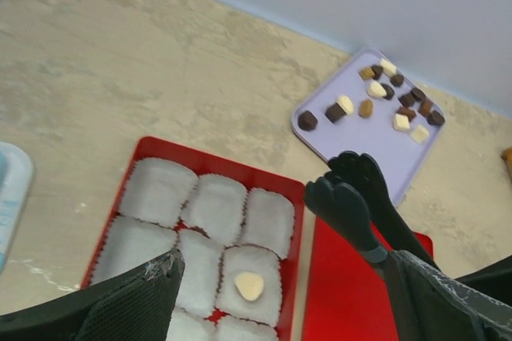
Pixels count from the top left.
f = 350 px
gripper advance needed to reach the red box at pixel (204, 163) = 229 mm
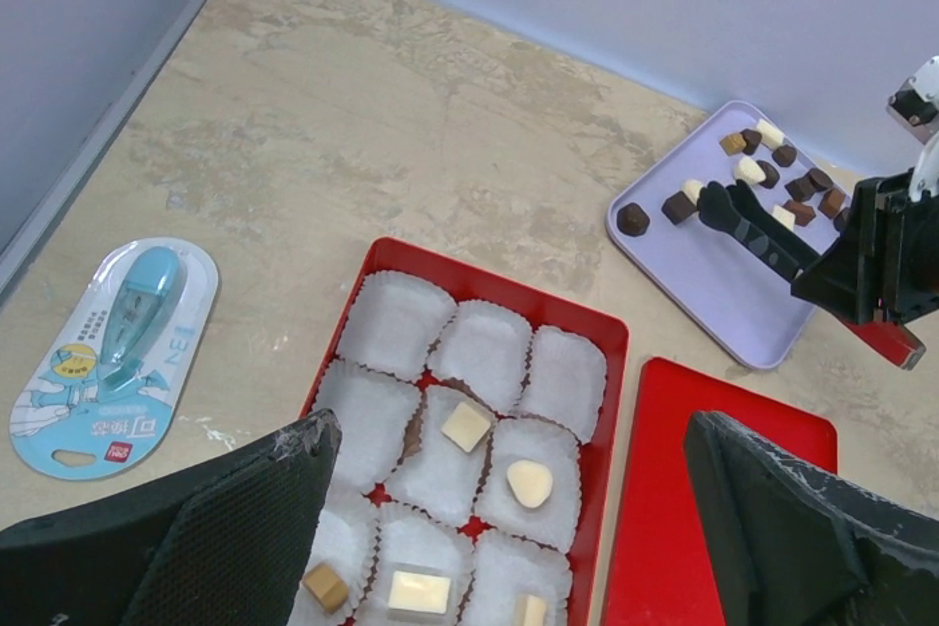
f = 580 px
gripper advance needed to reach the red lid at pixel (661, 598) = 55 mm
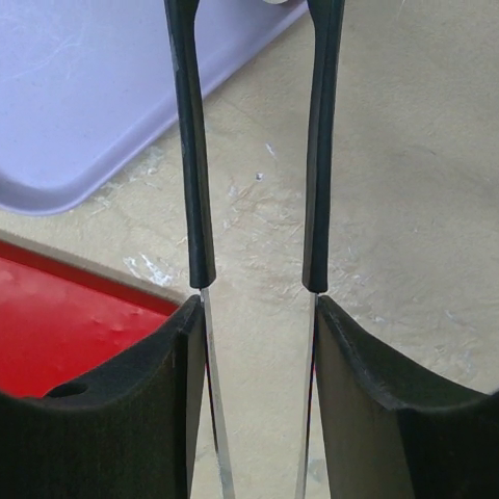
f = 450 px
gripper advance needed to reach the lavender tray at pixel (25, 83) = 86 mm
